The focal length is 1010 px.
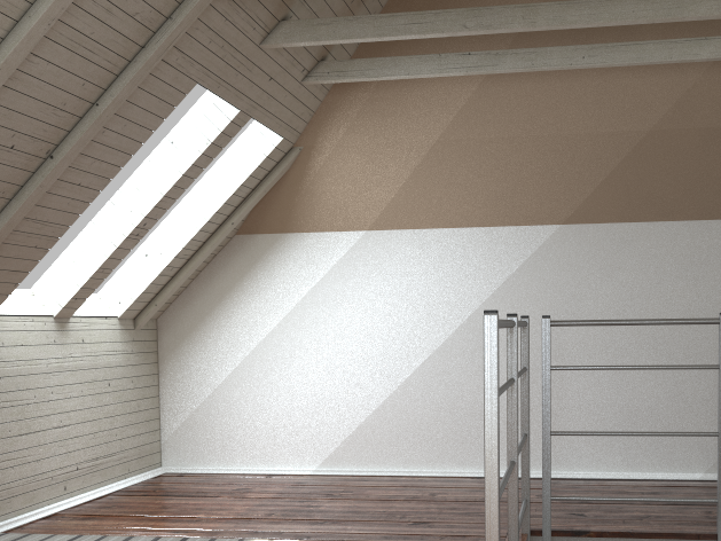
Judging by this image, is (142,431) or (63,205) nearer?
(63,205)

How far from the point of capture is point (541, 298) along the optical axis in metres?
5.16

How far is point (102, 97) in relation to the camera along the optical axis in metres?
3.42

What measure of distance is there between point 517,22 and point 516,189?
4.52ft

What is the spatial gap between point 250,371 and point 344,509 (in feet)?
4.51

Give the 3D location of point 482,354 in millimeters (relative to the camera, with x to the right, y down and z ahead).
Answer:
(631, 436, 5206)

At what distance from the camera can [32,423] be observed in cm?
426

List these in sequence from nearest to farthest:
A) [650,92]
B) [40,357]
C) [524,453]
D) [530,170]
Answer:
[524,453], [40,357], [650,92], [530,170]

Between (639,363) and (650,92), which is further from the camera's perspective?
(639,363)

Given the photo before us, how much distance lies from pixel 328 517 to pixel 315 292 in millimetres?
1586

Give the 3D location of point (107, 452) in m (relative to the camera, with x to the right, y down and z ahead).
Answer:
(-1.24, 0.89, 4.91)

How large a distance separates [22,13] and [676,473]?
369 centimetres

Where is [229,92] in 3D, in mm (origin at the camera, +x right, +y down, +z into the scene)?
(-517, -698, 4148)

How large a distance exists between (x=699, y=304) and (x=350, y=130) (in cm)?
193

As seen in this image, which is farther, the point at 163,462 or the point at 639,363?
the point at 163,462

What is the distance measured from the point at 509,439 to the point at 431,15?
172 centimetres

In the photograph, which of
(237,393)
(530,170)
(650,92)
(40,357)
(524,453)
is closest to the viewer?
(524,453)

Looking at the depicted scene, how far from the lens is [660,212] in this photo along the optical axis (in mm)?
5030

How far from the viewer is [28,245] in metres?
3.81

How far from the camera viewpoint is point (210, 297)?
5.53 meters

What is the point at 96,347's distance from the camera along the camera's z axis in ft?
16.0

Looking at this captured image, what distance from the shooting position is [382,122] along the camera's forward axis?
5.01 meters

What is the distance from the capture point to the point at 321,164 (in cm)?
520
